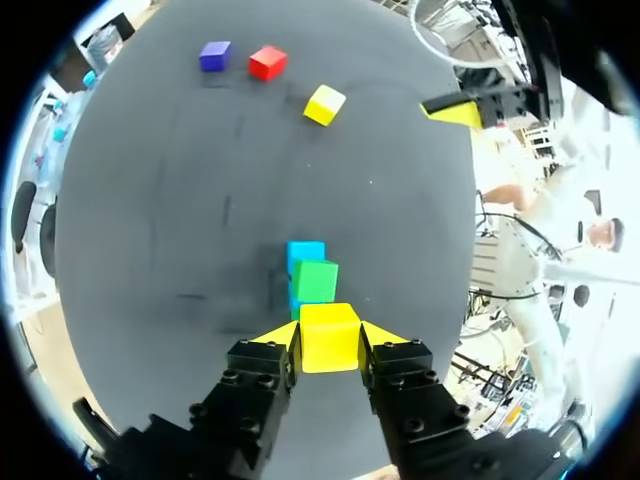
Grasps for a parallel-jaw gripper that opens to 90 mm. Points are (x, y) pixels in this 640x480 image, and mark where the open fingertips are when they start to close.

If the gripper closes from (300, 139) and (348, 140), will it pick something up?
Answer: No

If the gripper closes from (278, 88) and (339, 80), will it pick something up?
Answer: No

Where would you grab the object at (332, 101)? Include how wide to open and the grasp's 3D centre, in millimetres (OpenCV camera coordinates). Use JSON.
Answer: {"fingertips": [[301, 98], [341, 121]], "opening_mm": 53, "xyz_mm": [-9, -152, 202]}

